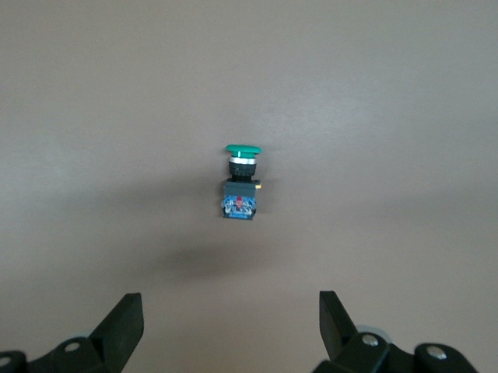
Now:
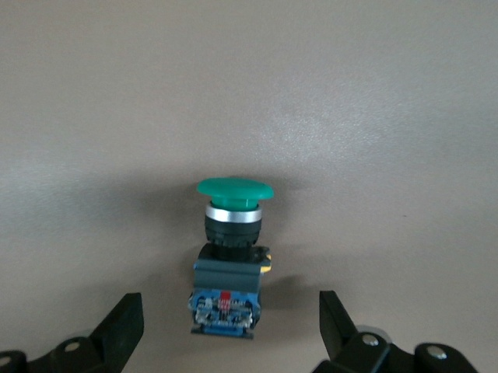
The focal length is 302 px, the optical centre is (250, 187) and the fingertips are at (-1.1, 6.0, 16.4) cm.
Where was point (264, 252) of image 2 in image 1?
[257, 181]
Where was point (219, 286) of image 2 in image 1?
[236, 194]
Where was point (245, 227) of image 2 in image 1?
[248, 166]
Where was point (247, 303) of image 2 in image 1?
[249, 202]
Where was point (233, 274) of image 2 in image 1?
[243, 188]
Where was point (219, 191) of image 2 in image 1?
[236, 149]
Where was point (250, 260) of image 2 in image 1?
[251, 182]
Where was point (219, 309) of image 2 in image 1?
[236, 205]
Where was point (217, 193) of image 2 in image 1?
[235, 149]
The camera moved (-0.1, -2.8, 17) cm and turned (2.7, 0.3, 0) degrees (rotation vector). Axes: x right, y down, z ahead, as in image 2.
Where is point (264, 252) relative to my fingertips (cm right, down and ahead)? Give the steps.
In image 1: (257, 181)
Lens distortion: small
With the camera's turn undone = (257, 181) rotated by (-2.7, -0.3, 0) degrees = (255, 195)
Disparity in y = 195 - 252 = -57 px
Pixels from centre = 195 - 187 = 8 px
Depth = (focal length * move down - pixels from centre * move ahead) / disparity = (302 * (-2.8) - 8 * 17) / (-57) = (-845.6 - 136) / (-57) = -981.6 / (-57) = 17.2 cm
Right of the camera = (x - centre x) * depth / focal length = (264 - 250) * 17.2 / 302 = 0.8 cm
Down from the camera = (y - centre y) * depth / focal length = (252 - 187) * 17.2 / 302 = 3.7 cm
From the fingertips = (right, down, depth) - fingertips = (0.8, 3.7, 17.2) - (-1.1, 6.0, 16.4) = (1.9, -2.3, 0.8) cm
Between the fingers? no
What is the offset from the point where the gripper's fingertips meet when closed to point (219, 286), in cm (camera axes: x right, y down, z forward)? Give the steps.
In image 1: (236, 194)
Lens distortion: small
With the camera's turn undone = (236, 194) rotated by (-2.7, -0.3, 0) degrees = (234, 208)
Disparity in y = 208 - 286 = -78 px
Pixels from centre = 208 - 187 = 21 px
Depth = (focal length * move down - pixels from centre * move ahead) / disparity = (302 * (-2.8) - 21 * 17) / (-78) = (-845.6 - 357) / (-78) = -1202.6 / (-78) = 15.4 cm
Right of the camera = (x - centre x) * depth / focal length = (219 - 250) * 15.4 / 302 = -1.6 cm
Down from the camera = (y - centre y) * depth / focal length = (286 - 187) * 15.4 / 302 = 5.0 cm
From the fingertips = (right, down, depth) - fingertips = (-1.6, 5.0, 15.4) - (-1.1, 6.0, 16.4) = (-0.5, -1.0, -1.0) cm
Between the fingers? maybe
